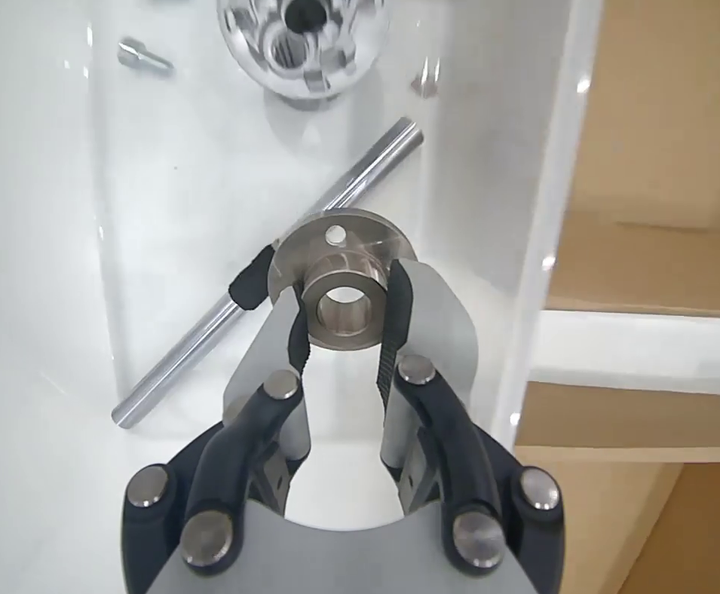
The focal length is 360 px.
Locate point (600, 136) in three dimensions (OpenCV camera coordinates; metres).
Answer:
(0.137, -0.090, 0.197)

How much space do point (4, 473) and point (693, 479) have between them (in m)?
0.452

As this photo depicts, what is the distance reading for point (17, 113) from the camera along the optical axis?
6.81 inches

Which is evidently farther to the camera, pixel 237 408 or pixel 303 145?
pixel 303 145

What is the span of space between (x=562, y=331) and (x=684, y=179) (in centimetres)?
12.0

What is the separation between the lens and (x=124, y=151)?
0.188 meters

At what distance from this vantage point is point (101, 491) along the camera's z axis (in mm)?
236

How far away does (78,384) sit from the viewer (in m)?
0.213

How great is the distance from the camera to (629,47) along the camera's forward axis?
18.1 centimetres

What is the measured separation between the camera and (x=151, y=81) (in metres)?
0.178

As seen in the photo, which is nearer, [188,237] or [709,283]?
[709,283]

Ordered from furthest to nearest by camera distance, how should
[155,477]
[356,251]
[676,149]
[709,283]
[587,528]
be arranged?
[587,528] → [676,149] → [709,283] → [356,251] → [155,477]

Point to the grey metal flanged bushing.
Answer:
(332,247)

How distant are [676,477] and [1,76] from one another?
0.493 m

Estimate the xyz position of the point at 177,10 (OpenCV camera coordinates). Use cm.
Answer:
(-9.4, -14.5, 16.8)

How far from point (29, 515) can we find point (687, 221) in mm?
460

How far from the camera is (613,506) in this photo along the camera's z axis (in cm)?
28.1

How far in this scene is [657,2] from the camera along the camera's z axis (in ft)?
0.572

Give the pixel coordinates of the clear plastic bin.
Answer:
(549, 139)

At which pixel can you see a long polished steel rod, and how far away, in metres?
(205, 334), 0.216 metres

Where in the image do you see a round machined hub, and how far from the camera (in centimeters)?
[301, 27], 12.3 centimeters
